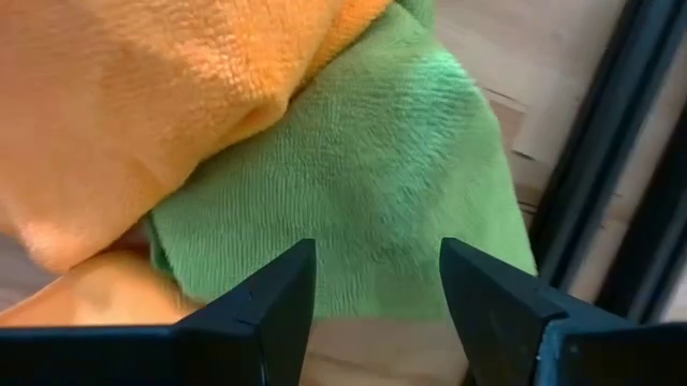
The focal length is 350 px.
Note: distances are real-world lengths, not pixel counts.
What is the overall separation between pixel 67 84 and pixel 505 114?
0.568ft

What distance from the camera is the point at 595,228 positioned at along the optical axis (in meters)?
0.17

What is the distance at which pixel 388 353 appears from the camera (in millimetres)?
182

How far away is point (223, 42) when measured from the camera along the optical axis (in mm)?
83

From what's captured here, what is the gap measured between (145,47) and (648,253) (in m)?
0.23

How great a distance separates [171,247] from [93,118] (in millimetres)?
50

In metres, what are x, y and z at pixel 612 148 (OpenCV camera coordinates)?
(0.128, -0.023, 0.168)

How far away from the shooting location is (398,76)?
0.339 feet

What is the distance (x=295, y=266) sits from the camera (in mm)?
83

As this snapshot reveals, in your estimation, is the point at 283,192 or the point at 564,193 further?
the point at 564,193

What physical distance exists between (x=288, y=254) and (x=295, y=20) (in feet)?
0.20

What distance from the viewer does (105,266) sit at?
148 millimetres

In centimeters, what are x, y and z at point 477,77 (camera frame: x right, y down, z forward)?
(6.2, -5.7, 16.9)

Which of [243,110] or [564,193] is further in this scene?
[564,193]

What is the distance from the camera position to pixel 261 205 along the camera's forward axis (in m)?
0.12

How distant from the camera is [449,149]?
4.26 inches

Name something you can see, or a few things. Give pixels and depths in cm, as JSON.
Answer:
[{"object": "orange cloth", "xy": [140, 97], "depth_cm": 9.1}, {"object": "green towel", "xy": [354, 183], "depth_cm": 11.0}]

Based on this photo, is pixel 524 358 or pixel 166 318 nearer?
pixel 524 358
